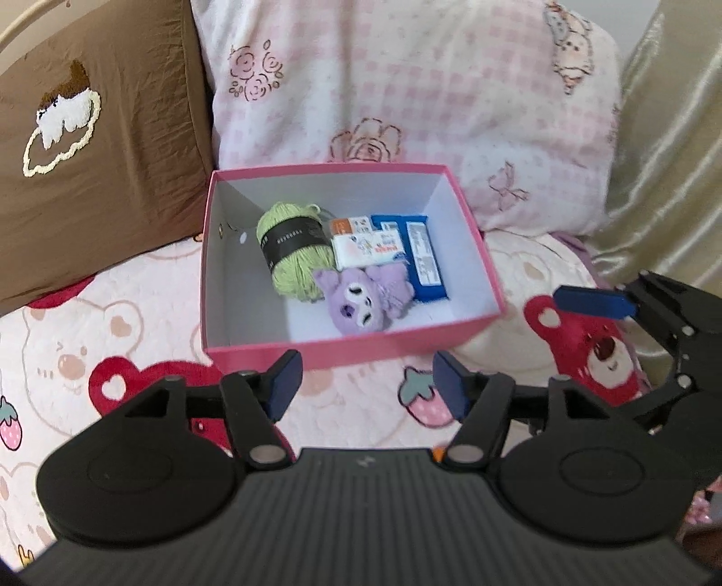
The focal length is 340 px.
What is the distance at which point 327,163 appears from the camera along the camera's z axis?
0.365m

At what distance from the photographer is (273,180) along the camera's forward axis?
37.1cm

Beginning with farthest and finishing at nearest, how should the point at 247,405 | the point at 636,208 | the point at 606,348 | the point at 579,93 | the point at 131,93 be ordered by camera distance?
the point at 636,208 > the point at 606,348 > the point at 579,93 > the point at 131,93 > the point at 247,405

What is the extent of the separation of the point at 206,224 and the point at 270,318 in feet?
0.439

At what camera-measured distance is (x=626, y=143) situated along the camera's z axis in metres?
0.593

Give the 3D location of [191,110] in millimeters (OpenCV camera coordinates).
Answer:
(-205, -200, 327)

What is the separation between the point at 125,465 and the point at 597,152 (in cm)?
62.5

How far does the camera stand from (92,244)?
0.324 m

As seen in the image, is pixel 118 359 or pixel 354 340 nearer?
pixel 354 340

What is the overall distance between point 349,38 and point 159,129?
237 mm

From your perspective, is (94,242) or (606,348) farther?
(606,348)

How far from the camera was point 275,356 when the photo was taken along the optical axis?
28.3cm

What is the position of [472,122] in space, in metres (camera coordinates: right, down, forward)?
(0.143, -0.207, 0.396)

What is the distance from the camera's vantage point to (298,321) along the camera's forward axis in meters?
0.387

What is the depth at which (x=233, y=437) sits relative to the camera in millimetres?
64

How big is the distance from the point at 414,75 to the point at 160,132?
30.4 cm

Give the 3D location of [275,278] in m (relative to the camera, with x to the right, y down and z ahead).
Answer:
(-0.098, 0.000, 0.364)

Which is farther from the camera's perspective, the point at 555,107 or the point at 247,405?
the point at 555,107

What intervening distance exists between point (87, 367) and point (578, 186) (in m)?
0.751

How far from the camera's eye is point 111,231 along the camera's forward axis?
32.9 centimetres

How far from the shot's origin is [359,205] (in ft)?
1.426

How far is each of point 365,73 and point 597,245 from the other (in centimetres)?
80.5

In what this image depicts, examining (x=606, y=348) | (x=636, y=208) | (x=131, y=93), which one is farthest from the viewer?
(x=636, y=208)
